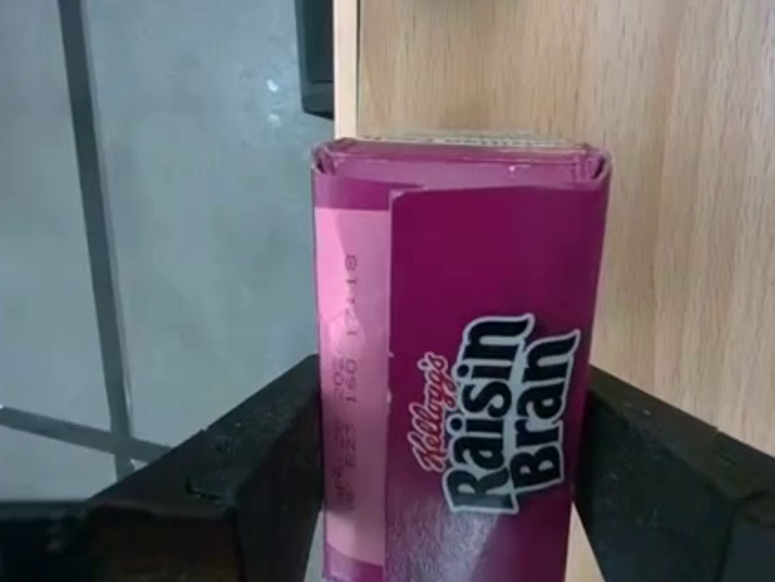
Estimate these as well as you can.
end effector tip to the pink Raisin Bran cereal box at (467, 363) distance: 3.2 centimeters
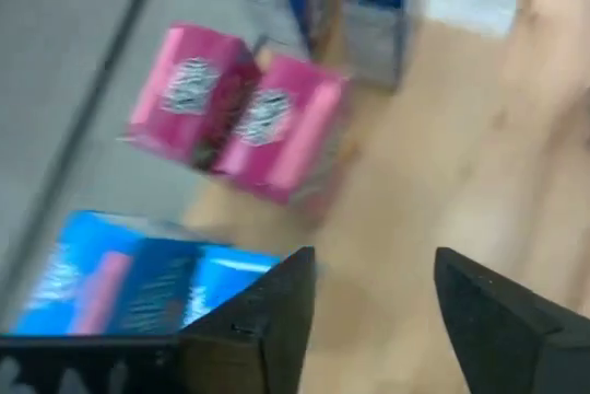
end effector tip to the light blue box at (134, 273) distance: 13.4 centimeters
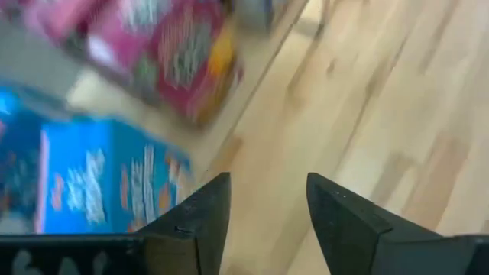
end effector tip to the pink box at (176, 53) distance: 10.4 centimeters
